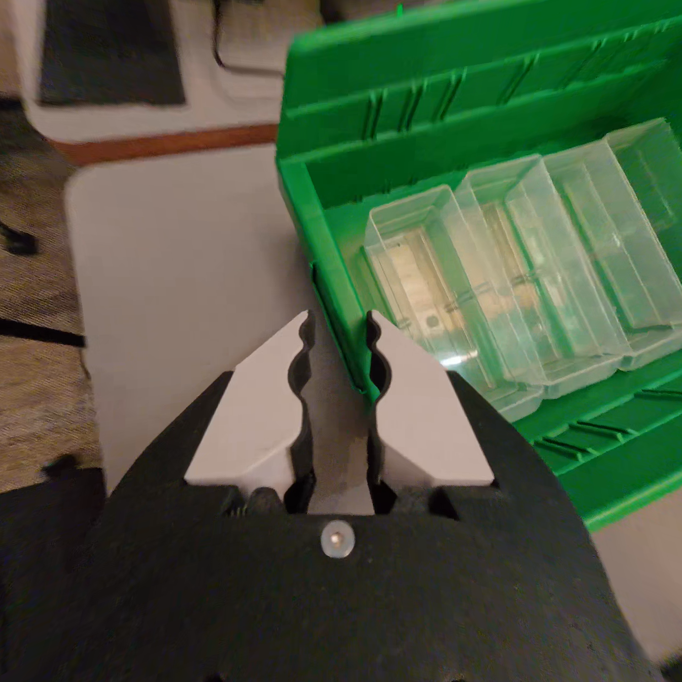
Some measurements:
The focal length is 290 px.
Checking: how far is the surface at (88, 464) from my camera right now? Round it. I'd say 0.78 m.
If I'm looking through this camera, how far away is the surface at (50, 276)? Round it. Estimated at 0.82 m.
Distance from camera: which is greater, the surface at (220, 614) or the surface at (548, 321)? The surface at (548, 321) is farther.
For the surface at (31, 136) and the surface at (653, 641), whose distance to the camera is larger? The surface at (31, 136) sits farther back.
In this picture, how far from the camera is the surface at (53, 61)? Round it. Somewhere near 0.20 m.
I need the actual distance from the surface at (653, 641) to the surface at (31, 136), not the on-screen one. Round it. About 1.57 m.
